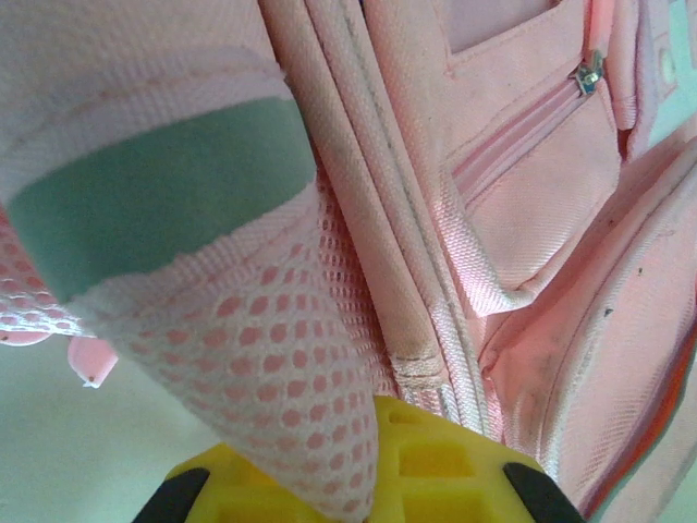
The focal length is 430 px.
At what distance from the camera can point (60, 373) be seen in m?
0.107

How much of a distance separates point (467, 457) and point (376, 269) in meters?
0.045

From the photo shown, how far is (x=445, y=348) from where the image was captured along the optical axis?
0.109 m

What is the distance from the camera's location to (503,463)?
6.3 centimetres

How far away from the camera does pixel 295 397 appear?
5.6 centimetres

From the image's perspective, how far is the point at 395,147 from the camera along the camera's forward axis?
9.4 cm

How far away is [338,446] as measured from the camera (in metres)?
0.058

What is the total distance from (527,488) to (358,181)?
63 mm

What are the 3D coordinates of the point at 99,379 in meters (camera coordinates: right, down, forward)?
(-0.064, 0.031, 0.109)

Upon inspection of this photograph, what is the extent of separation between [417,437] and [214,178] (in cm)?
5.2

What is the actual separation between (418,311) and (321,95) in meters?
0.053

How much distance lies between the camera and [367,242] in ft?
0.319

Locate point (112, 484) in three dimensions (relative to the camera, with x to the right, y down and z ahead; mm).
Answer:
(-67, 63, 119)

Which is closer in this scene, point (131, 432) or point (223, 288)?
point (223, 288)

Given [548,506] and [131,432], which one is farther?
[131,432]

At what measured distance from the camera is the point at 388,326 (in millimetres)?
105

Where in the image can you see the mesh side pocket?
(294, 360)

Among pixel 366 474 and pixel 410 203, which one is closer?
pixel 366 474
